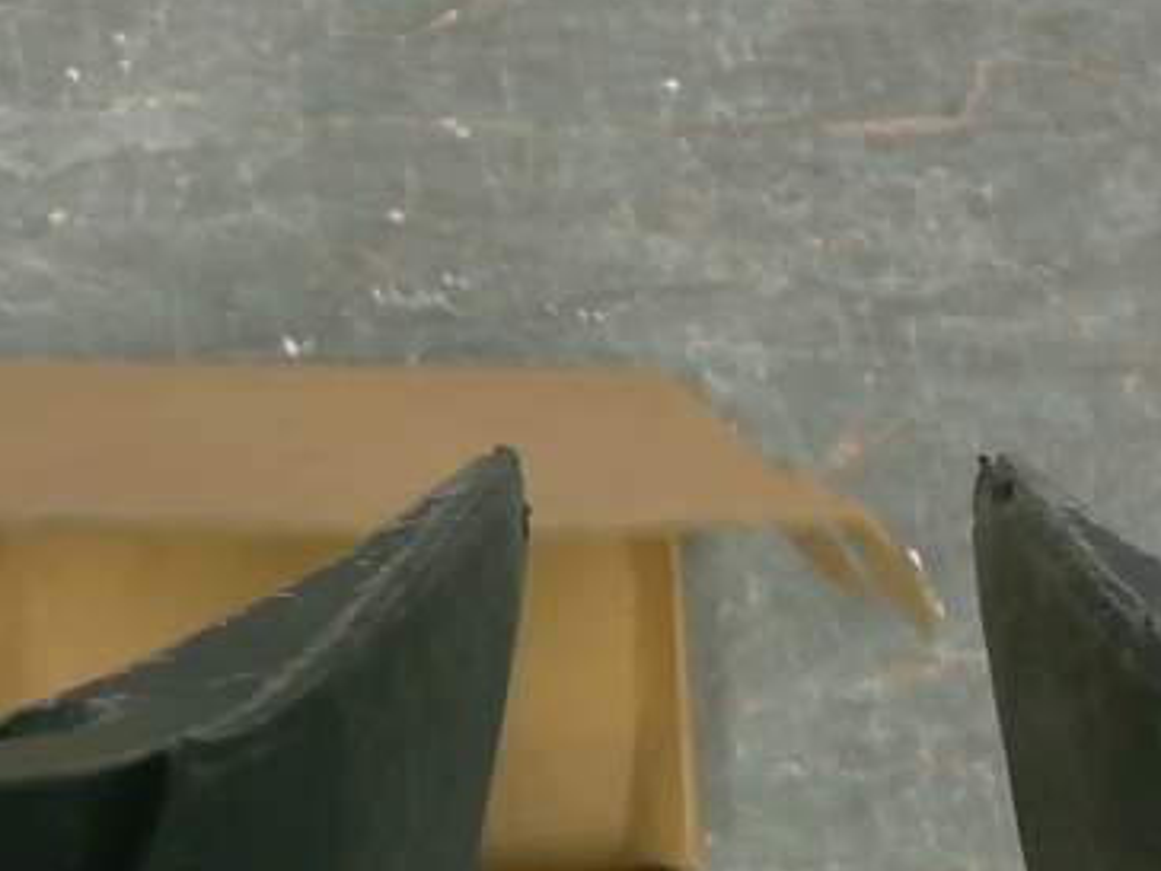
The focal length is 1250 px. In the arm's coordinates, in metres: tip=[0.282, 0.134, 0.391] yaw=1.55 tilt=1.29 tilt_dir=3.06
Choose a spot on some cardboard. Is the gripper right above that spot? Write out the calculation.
Cardboard: pixel (141, 499)
Spot straight below the gripper: (535, 747)
Error right in the picture ~ -0.099 m
Error up in the picture ~ 0.027 m
Picture right, in the arm's axes = (cos(yaw), sin(yaw)) = (cos(1.55), sin(1.55)) = (0.021, 1.000)
Picture up, in the arm's axes = (-sin(yaw), cos(yaw)) = (-1.000, 0.021)
Move = error right * picture right + error up * picture up = -0.099 * (0.021, 1.000) + 0.027 * (-1.000, 0.021) = (-0.029, -0.098) m
Goal = tip + move = (0.282, 0.134) + (-0.029, -0.098) = (0.253, 0.036) m
Length of the move = sqrt((-0.029)**2 + (-0.098)**2) = 0.102 m
Lined up (within 0.02 m)? 0.102 >= 0.02, so no
